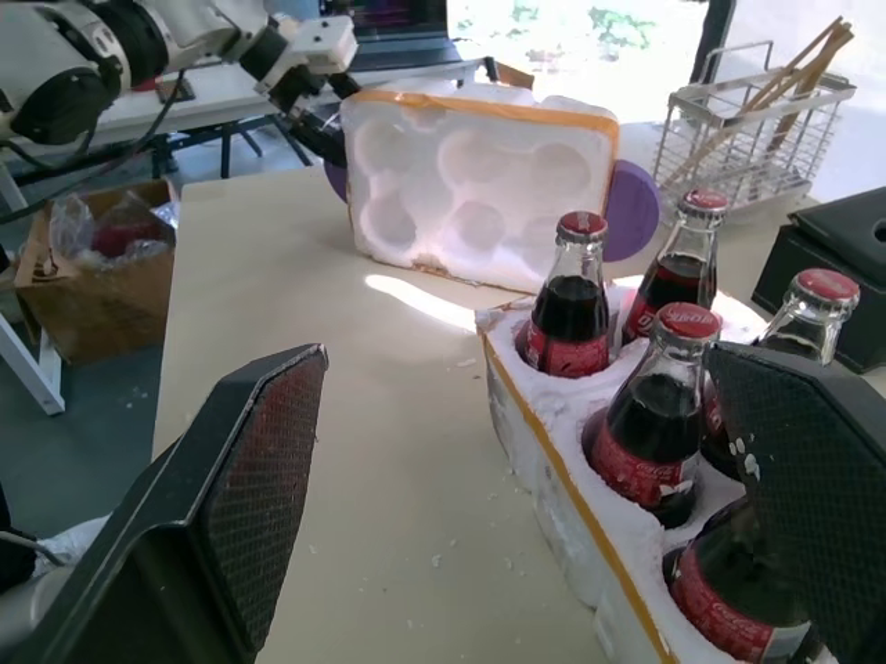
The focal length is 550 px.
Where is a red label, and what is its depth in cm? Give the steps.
Location: (641, 480)
Endpoints: (592, 454), (680, 483)
Span in pixels = √((680 - 592)² + (483 - 454)²) = 93 px
Real span ≈ 4.4 cm
Distance from the camera = focal length · real span / span in pixels = 550 · 4.4 / 93 = 26.0 cm
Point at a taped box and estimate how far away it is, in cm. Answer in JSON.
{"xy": [611, 545], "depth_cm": 24.7}
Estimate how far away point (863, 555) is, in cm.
6.3
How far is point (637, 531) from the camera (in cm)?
25.1
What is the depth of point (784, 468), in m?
0.08
